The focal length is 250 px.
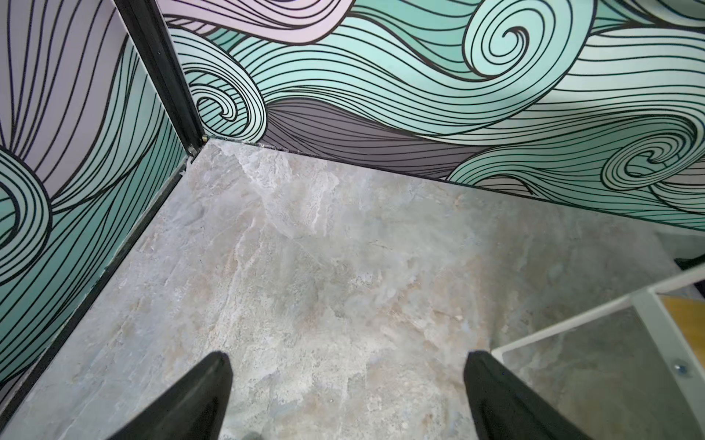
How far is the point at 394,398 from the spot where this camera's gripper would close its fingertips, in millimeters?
182

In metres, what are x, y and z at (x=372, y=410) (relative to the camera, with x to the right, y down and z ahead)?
(0.023, 0.162, 0.229)

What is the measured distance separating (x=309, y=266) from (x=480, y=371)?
236 mm

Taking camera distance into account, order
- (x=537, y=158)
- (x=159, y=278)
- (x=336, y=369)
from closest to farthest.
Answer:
(x=336, y=369) < (x=159, y=278) < (x=537, y=158)

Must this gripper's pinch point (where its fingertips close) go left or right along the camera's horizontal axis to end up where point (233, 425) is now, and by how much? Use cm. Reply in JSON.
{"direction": "left", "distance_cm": 9.9}

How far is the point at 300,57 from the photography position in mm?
339

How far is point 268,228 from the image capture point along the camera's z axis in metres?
0.324

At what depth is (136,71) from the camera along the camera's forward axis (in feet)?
0.995

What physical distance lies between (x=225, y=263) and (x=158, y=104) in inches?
9.29

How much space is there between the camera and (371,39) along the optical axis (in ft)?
1.033

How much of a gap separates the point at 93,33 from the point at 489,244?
51.5 centimetres

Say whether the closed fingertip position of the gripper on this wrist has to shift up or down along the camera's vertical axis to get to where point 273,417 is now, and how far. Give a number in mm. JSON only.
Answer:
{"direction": "down", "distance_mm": 109}

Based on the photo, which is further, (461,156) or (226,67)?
(461,156)

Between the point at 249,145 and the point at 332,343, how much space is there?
0.322 meters

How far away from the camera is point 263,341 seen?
25.1cm

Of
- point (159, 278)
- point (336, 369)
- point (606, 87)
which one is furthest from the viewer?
point (606, 87)

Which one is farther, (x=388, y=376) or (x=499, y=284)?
(x=499, y=284)

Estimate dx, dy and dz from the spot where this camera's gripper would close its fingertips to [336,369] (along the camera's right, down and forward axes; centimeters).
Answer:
(-1.2, 8.4, 14.9)

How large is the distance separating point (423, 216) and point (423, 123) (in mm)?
138

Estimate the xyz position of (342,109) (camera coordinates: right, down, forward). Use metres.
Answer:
(-0.009, -0.169, 0.386)

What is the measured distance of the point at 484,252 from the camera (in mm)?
343

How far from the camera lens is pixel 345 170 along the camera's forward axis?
1.327 ft

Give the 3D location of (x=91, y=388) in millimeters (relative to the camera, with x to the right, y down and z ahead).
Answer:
(-227, 136, 217)

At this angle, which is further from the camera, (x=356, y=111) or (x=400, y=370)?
(x=356, y=111)

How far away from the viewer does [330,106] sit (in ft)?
1.267

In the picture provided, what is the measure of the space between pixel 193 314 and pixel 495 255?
0.379m

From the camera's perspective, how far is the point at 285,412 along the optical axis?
0.221 metres
